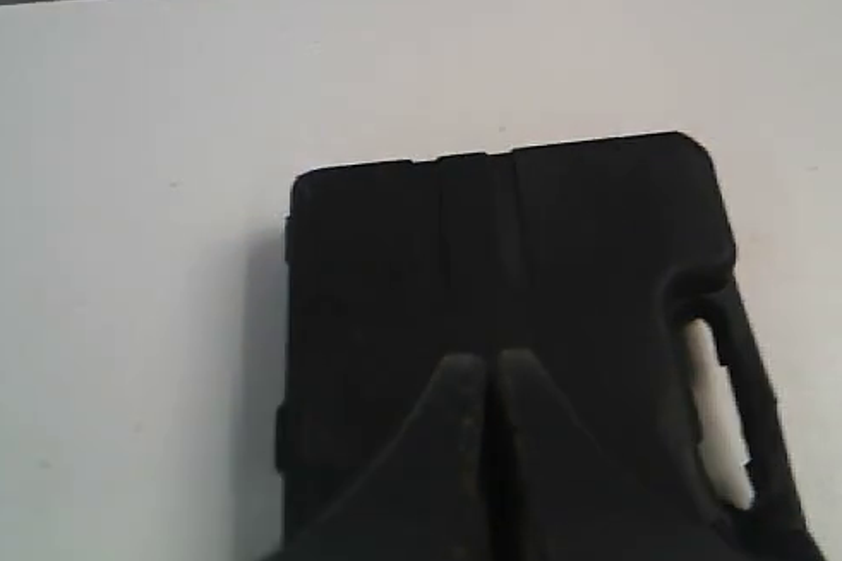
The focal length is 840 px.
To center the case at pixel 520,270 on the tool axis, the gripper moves 16 millimeters to the right and 86 millimeters down.
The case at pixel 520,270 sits 392 millimeters from the camera.
